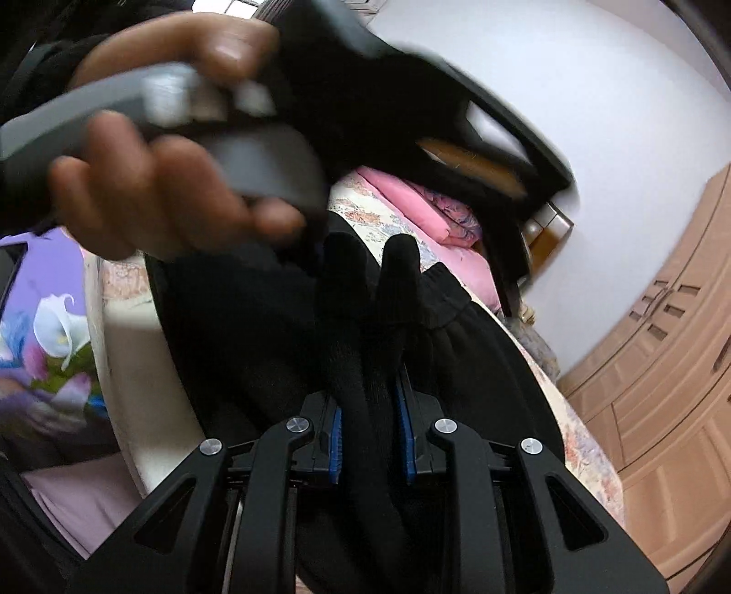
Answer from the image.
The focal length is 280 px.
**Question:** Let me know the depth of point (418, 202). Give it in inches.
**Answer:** 48 inches.

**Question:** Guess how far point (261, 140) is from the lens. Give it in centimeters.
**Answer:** 8 centimeters.

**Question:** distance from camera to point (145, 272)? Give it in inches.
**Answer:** 6 inches.

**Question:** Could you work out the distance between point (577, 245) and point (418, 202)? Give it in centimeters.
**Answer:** 105 centimeters.

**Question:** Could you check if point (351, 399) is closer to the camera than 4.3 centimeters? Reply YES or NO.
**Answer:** NO.

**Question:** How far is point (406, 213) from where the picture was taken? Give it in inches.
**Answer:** 49 inches.

